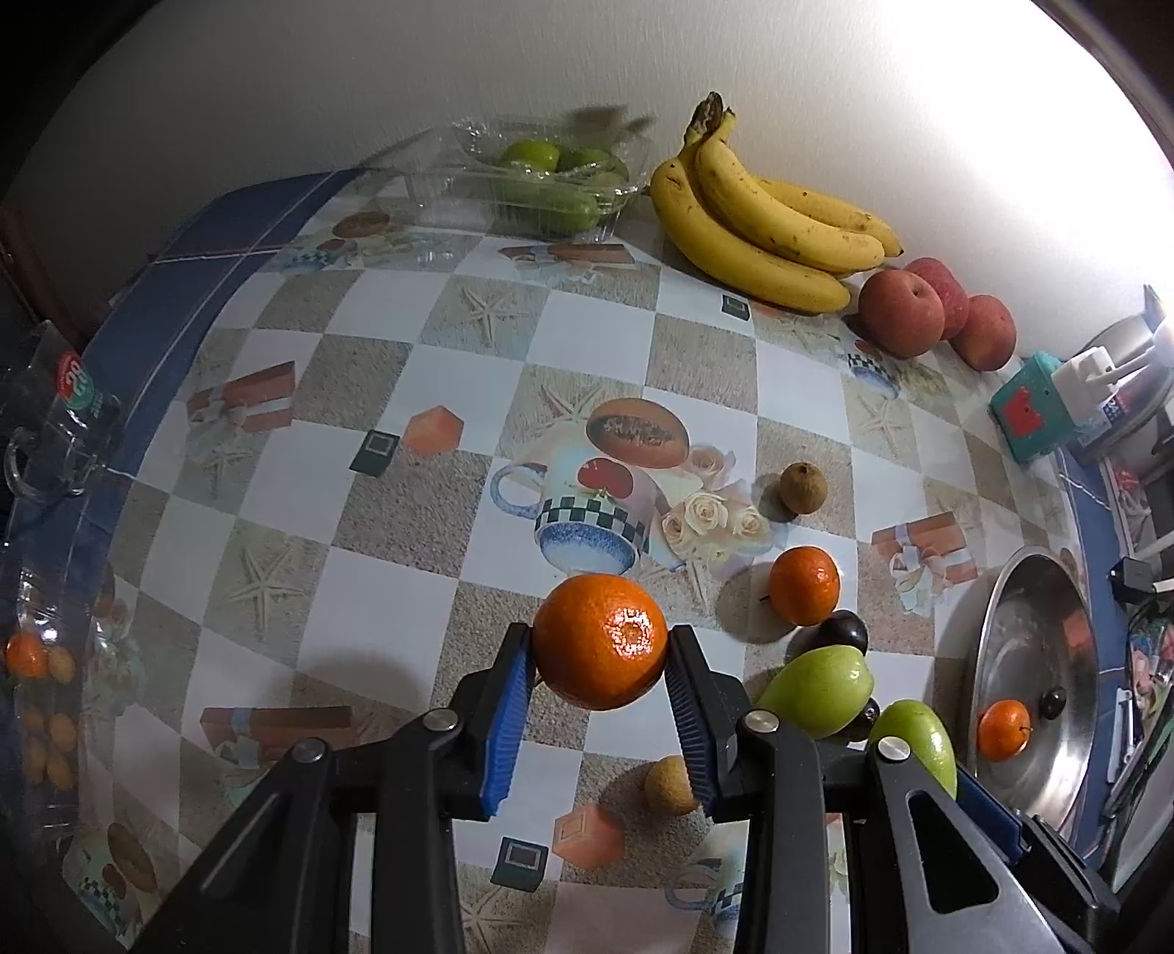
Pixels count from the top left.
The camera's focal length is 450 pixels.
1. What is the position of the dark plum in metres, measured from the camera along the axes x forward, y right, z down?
0.180, 0.115, 0.053
